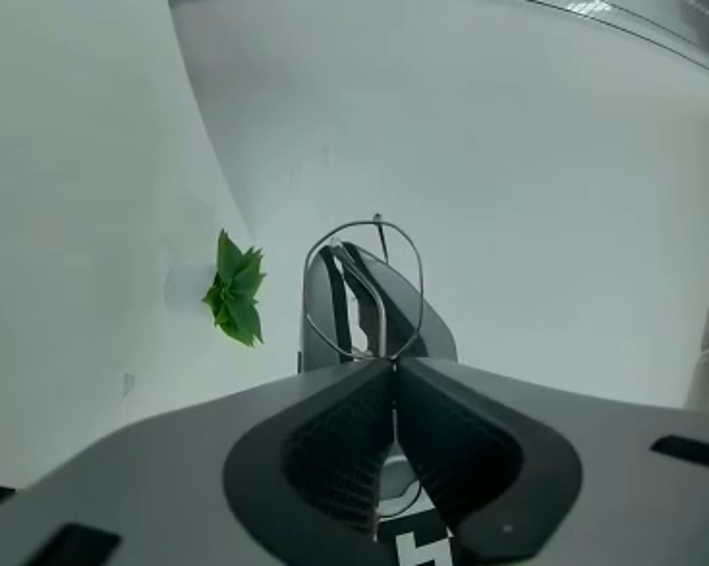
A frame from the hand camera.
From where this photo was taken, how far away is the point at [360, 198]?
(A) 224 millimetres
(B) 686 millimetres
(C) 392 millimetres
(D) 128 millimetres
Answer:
(B)
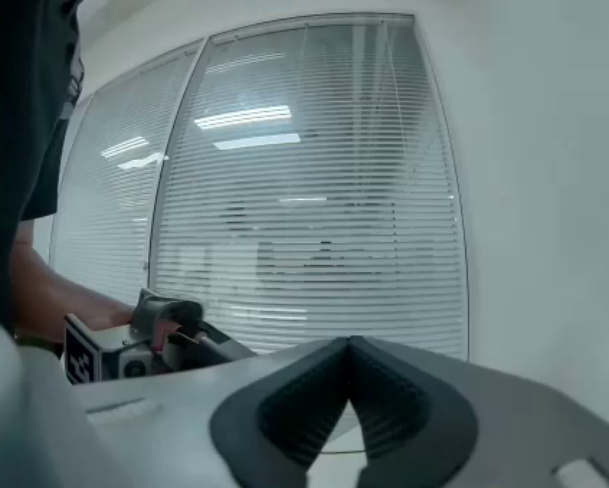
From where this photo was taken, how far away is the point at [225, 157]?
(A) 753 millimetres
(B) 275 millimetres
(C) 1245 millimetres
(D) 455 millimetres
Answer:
(A)
